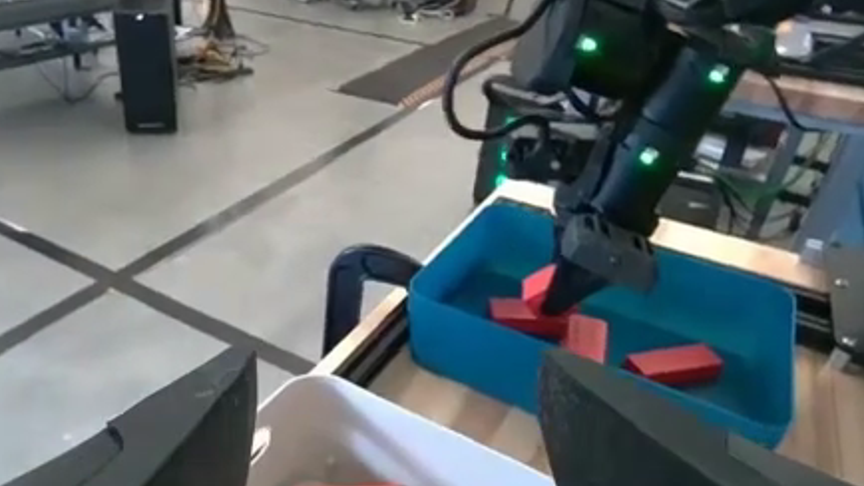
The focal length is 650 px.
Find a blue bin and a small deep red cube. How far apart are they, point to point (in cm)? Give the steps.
Blue bin: at (715, 305), depth ≈ 52.3 cm
Small deep red cube: at (685, 365), depth ≈ 48.6 cm
Offset in the image plane ≈ 6.2 cm
Depth offset = 52.3 - 48.6 = 3.7 cm
Total distance = √(offset in the image plane² + depth offset²) = √(6.2² + 3.7²) = 7.2 cm
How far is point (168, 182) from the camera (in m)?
2.723
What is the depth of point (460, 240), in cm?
55.1
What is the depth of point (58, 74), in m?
3.849
